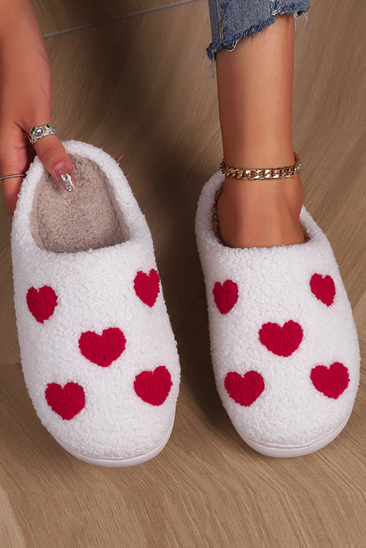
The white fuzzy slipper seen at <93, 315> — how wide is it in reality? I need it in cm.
11.6 centimetres, roughly.
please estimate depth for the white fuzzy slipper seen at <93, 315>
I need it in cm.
About 69.8 centimetres from the camera.
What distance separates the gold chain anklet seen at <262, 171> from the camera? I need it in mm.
Around 735 millimetres.
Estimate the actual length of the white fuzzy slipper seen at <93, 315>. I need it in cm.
Estimated 25.8 centimetres.
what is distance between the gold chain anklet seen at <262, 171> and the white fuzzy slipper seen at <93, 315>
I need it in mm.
About 183 millimetres.
